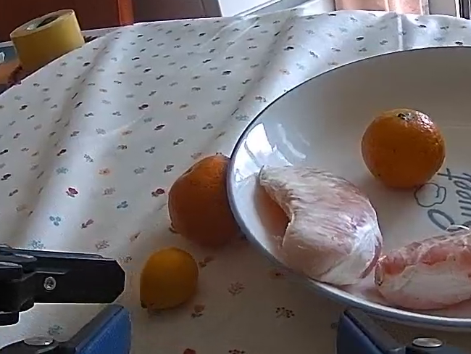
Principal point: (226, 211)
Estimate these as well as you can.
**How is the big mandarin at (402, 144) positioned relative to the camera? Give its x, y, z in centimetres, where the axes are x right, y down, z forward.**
(7.8, -1.9, 23.9)

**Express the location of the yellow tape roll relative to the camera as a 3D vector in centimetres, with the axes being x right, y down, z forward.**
(-20.5, -16.0, 55.3)

